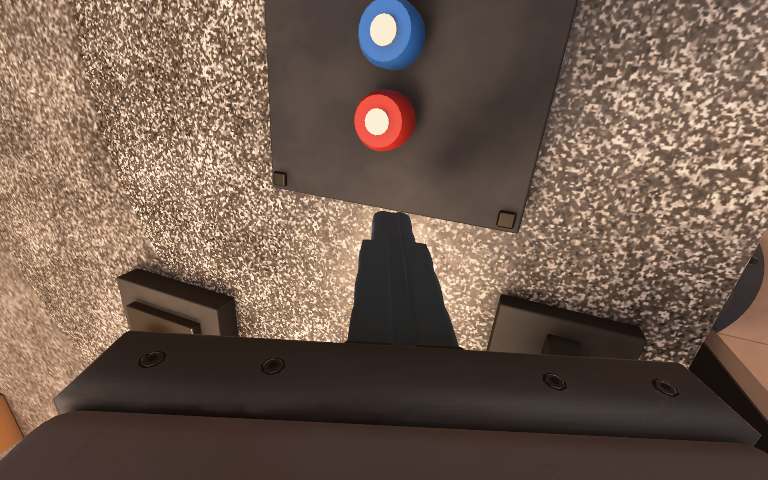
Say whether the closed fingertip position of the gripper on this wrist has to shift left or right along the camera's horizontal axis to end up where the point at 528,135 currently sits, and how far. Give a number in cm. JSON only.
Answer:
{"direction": "right", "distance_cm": 8.6}

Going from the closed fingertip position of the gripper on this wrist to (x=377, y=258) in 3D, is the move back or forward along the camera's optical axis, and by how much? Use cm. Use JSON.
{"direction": "back", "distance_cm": 6.6}

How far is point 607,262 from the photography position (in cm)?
24.6

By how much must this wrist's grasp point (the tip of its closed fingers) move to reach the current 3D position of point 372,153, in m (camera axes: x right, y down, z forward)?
(-0.012, -0.058, 0.043)

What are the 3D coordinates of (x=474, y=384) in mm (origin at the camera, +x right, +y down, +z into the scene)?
(18, 29, 69)

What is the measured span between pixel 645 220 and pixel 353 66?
0.222 m

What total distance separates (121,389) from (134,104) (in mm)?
380

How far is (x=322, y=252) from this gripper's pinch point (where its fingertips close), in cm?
13.6

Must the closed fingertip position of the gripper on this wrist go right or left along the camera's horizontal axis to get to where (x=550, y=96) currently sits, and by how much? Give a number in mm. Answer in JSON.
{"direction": "right", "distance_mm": 94}

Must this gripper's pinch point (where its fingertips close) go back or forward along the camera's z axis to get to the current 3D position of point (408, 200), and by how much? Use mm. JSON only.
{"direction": "forward", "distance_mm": 46}

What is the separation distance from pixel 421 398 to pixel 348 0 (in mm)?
243

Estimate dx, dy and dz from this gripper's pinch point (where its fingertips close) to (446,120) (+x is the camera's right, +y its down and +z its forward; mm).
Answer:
(37, -73, 18)

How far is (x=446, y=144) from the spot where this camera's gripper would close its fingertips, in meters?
0.074

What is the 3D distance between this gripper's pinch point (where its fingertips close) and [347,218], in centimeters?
10.4

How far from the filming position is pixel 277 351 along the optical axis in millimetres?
74

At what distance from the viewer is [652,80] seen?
0.664 feet

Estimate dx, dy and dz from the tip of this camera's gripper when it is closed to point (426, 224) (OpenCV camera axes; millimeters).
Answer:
(31, -7, 74)

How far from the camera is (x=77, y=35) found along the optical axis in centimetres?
33.5

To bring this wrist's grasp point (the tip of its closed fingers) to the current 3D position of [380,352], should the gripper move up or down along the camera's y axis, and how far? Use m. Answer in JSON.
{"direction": "down", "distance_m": 0.031}

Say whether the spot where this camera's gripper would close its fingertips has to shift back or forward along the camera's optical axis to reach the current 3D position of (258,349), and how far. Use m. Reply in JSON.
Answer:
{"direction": "back", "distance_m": 0.134}
